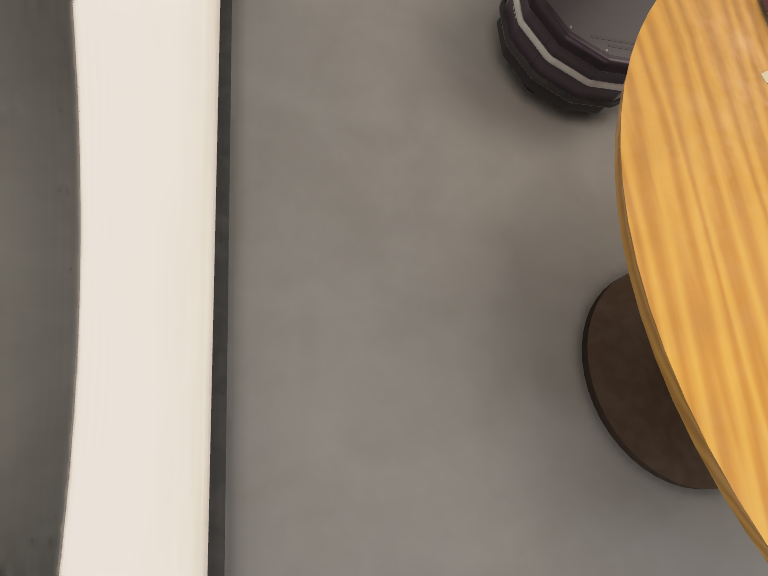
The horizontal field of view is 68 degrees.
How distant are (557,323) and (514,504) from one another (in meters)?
0.476

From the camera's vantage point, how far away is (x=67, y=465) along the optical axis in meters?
0.221

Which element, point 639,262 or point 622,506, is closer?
point 639,262

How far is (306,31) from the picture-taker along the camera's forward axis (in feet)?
5.264

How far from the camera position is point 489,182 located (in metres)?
1.597

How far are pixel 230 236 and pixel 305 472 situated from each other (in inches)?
22.11

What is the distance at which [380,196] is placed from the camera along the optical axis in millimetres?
1481

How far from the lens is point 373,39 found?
166.3cm

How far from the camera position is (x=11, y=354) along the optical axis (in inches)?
6.20

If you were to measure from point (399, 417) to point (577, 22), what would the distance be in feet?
3.790

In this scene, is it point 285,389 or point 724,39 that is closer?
point 724,39

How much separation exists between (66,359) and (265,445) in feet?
3.370

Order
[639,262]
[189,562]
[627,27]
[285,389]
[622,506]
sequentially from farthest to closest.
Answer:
[627,27] → [622,506] → [285,389] → [639,262] → [189,562]

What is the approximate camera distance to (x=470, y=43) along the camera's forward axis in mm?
1768

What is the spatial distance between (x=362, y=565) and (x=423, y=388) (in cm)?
39.7

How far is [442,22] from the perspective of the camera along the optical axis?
5.793 feet

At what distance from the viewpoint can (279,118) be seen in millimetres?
1479

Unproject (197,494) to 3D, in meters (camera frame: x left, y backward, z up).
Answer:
(0.057, -0.172, -0.063)

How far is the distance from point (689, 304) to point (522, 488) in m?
0.764

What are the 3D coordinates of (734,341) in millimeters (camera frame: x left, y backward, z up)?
(-426, -690, -65)

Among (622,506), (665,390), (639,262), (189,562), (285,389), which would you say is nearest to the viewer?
(189,562)

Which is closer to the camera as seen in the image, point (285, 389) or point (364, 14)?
point (285, 389)

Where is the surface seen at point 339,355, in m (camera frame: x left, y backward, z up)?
(0.102, -1.302, -0.155)
